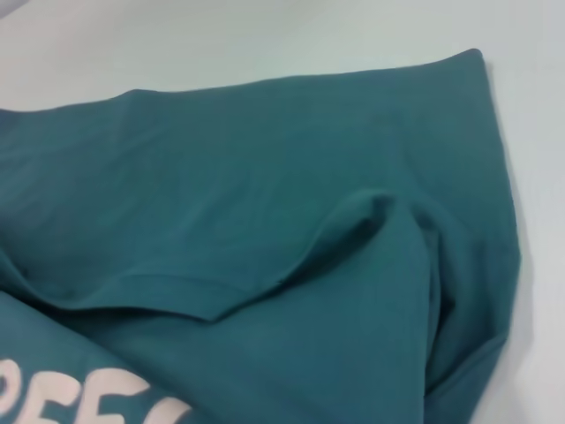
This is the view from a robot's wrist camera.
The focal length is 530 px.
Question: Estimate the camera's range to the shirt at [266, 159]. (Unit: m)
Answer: 0.451 m from the camera.

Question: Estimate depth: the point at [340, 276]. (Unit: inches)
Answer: 13.4 in, roughly.

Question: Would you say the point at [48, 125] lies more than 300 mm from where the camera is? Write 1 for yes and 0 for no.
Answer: 1

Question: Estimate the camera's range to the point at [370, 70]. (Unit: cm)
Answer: Around 53.9 cm.

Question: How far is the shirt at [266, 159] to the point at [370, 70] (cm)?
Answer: Best guess: 16.6 cm.

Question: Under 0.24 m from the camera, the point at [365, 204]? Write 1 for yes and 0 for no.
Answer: 0

